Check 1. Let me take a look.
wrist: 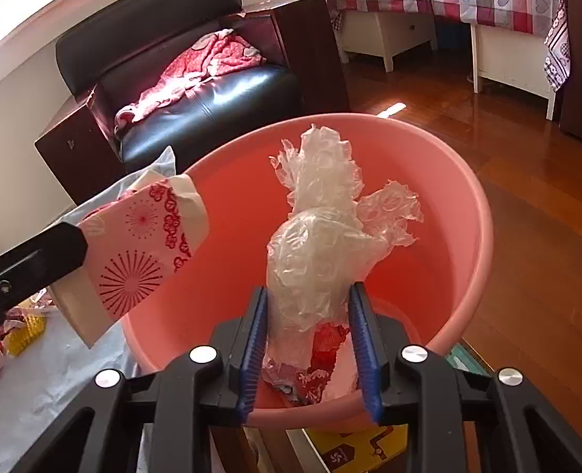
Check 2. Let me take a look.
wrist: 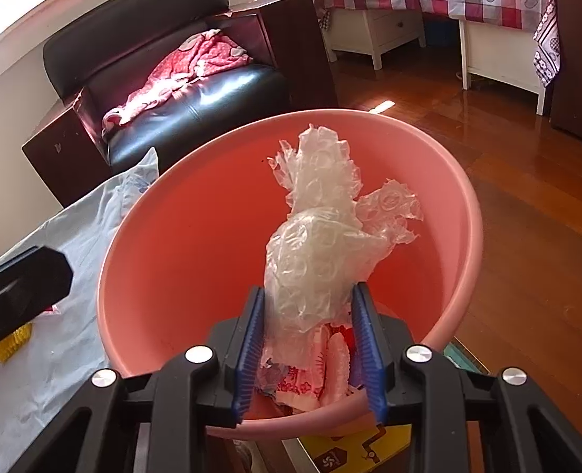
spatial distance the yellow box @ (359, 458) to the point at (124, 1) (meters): 1.530
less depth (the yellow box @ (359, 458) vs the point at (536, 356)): yellow box @ (359, 458)
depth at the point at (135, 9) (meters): 0.950
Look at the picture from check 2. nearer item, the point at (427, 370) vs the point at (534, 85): point at (427, 370)
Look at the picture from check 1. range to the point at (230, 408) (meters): 0.069
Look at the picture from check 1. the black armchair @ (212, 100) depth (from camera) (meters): 0.860
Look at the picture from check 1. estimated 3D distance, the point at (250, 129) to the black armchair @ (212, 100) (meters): 0.145
